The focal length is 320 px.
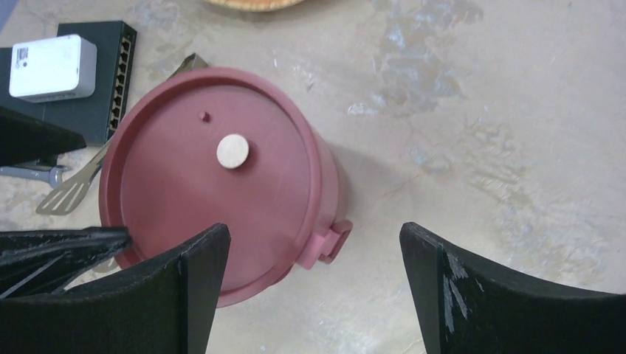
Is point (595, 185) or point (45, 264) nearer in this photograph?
point (45, 264)

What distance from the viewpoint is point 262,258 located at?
0.18 metres

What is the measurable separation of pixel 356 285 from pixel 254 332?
120 millimetres

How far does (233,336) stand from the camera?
1.117ft

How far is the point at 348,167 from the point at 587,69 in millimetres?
261

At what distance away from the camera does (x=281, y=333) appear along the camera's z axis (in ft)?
1.09

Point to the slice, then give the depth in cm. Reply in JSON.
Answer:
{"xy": [233, 151], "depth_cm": 19.5}

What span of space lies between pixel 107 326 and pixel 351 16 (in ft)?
1.32

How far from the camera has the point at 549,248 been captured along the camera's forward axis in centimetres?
29.7

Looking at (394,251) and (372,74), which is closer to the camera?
(394,251)

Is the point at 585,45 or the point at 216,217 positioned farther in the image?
the point at 585,45

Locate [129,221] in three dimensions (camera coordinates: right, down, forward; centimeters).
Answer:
(-12.5, 2.8, 21.1)

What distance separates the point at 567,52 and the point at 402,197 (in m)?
0.23

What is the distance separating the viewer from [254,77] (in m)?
0.20

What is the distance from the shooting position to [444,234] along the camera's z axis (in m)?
0.32

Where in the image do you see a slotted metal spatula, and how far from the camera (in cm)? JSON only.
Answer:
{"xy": [66, 193], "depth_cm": 41.2}

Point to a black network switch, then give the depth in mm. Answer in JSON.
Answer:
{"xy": [100, 91], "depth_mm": 406}

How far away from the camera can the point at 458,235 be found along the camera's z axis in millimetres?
316

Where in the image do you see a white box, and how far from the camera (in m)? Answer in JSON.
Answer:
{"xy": [53, 66], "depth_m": 0.389}

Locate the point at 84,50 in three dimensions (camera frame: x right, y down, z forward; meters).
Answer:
(-0.292, -0.161, 0.396)

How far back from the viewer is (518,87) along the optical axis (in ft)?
1.09
